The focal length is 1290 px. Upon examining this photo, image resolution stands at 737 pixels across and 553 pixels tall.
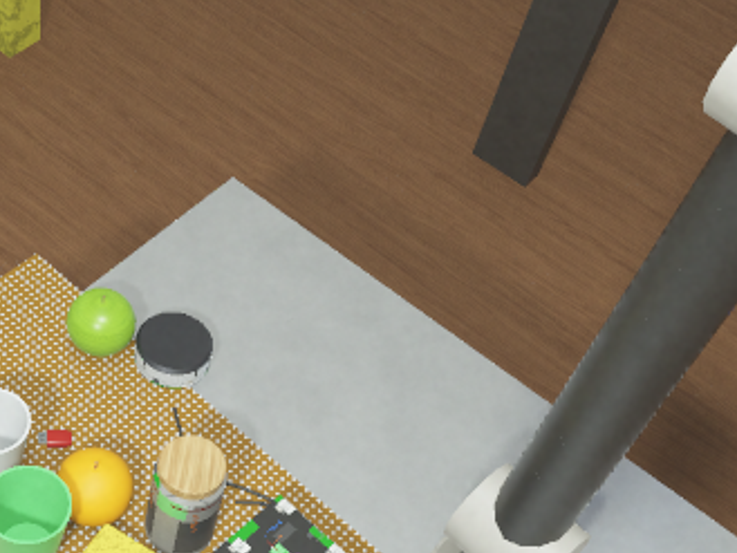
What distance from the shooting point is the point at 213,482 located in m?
1.178

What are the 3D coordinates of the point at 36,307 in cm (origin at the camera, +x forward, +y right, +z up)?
(141.8, -37.1, -3.4)

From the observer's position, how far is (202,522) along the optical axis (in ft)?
3.976

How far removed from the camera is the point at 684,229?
0.921 metres

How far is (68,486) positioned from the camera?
121.6cm

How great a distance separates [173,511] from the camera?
1190 mm

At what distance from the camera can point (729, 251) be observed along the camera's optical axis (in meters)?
0.904

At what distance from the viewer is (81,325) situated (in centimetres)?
134.7

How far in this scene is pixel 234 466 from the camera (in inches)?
52.91

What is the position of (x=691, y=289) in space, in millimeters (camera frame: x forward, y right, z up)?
(935, 219, -10)
